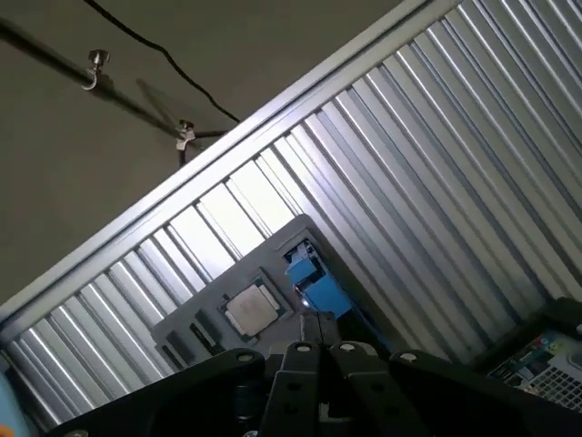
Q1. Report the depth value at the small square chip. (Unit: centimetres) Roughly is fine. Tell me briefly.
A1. Approximately 36 cm.

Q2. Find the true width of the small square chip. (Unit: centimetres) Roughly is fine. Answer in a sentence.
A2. It measures about 4 cm.

